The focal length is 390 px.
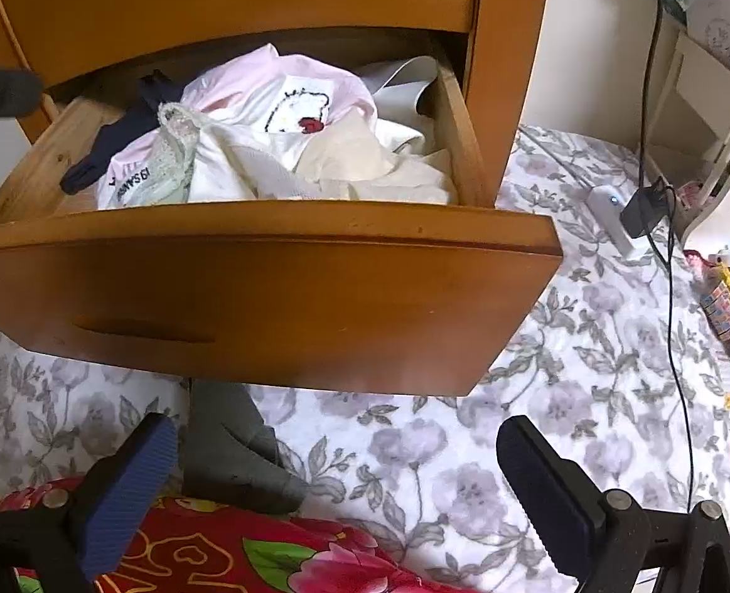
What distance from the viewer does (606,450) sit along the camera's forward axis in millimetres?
320

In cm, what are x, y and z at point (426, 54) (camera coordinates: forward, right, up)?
(30.4, 6.1, 22.4)

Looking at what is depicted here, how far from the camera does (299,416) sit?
1.140 feet

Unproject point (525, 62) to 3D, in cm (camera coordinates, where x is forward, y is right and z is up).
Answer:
(22.1, 11.8, 16.6)

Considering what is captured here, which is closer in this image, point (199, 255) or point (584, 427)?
point (199, 255)

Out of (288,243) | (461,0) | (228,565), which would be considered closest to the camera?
(288,243)

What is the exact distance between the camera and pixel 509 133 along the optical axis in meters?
0.275

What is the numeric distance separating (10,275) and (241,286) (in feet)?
0.468

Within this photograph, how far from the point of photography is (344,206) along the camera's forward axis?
123 millimetres

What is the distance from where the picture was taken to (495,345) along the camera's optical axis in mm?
173

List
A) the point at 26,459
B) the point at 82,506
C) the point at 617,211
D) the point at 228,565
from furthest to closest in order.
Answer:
the point at 617,211, the point at 26,459, the point at 228,565, the point at 82,506

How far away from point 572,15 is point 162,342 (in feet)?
2.319

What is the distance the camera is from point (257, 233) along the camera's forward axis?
119mm

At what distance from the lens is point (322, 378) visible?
0.719 feet

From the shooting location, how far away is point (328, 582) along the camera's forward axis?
177 mm

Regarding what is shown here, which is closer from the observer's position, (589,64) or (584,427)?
(584,427)

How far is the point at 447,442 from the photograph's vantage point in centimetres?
33.5

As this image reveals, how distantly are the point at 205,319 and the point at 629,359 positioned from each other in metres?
0.443

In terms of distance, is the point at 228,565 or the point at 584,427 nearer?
the point at 228,565

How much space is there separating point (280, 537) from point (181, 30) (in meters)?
0.362

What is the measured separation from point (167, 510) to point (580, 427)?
377 millimetres

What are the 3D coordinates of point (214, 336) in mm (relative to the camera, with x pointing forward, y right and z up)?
(182, -75, -20)

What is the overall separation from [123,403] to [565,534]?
419 mm
